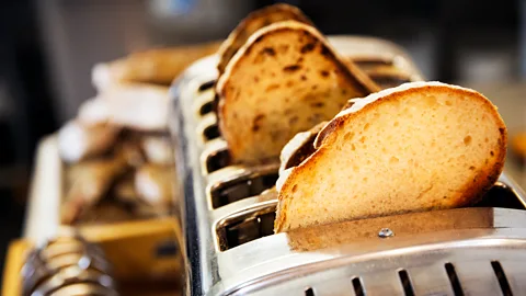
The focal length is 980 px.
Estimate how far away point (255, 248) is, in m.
0.477
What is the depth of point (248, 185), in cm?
56.8
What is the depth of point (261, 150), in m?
0.593
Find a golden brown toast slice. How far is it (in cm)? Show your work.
Position in the image: (396, 157)
Opposite edges: (279, 196), (503, 122)
Size in the image = sqrt((503 - 279)^2 + (196 - 122)^2) = 236 px
Actual size: about 12.0 cm
Distance = focal length * actual size / size in the image = 980 * 12.0 / 236 = 49.8 cm
